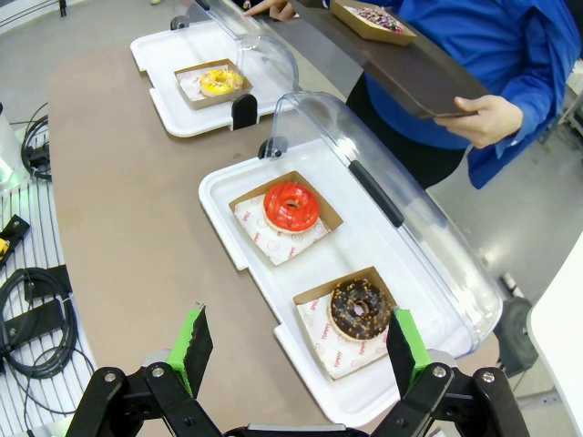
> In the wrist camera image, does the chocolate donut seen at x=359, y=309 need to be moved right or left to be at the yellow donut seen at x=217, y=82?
Left.
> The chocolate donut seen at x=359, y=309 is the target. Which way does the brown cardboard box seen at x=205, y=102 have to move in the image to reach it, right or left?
Right.
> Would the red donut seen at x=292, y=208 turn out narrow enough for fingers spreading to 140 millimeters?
Yes.
